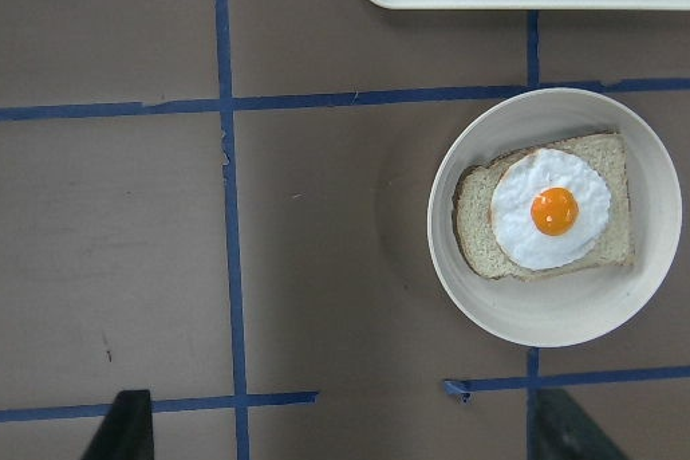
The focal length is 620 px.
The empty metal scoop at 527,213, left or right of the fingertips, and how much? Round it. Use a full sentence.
I don't see any empty metal scoop in this image.
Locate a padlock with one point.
There isn't a padlock in this view.
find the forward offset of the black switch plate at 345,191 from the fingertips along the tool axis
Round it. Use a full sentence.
The camera can't see the black switch plate from here.
